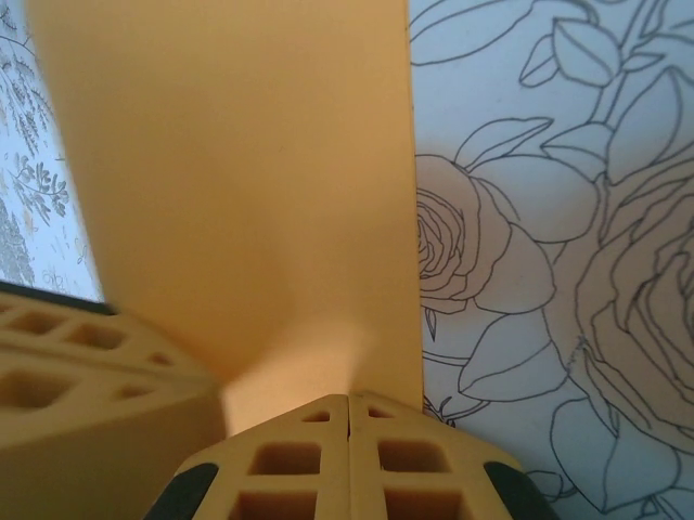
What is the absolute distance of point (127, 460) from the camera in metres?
0.065

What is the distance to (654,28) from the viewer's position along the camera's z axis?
4.4cm

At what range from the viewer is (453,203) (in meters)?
0.065

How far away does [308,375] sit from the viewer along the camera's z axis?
9.8cm

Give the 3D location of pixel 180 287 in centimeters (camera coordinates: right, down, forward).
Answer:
(-4.8, 0.8, 12.2)

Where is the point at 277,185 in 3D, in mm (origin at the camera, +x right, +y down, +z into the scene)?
(-14, -15, 86)

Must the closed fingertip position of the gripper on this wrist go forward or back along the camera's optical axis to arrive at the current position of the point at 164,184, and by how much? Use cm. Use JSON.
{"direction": "forward", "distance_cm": 2.0}

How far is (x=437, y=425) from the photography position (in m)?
0.076

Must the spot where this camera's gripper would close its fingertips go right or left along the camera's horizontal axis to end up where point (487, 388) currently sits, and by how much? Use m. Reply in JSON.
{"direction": "right", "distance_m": 0.022}

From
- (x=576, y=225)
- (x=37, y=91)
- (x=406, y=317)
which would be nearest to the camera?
(x=576, y=225)

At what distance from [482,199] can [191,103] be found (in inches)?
2.78

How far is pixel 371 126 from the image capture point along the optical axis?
0.229 ft

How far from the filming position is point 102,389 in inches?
2.73

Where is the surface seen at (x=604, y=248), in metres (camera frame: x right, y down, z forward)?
(0.032, -0.001, 0.052)

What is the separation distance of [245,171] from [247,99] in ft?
0.048

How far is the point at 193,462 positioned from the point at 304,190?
50 mm

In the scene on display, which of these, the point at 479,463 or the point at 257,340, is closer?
the point at 479,463

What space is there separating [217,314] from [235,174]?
0.041 metres

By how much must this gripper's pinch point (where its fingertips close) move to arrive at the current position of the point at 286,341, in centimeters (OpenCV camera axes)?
(-1.5, -1.5, 0.5)

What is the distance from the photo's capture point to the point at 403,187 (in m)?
0.069

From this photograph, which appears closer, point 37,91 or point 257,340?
point 257,340

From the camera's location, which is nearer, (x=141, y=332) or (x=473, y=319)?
(x=473, y=319)

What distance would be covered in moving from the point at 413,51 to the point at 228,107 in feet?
0.144

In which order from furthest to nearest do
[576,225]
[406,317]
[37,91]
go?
[37,91] → [406,317] → [576,225]

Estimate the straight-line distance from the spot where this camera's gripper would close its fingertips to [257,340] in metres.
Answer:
0.030

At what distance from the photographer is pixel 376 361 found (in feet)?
0.274
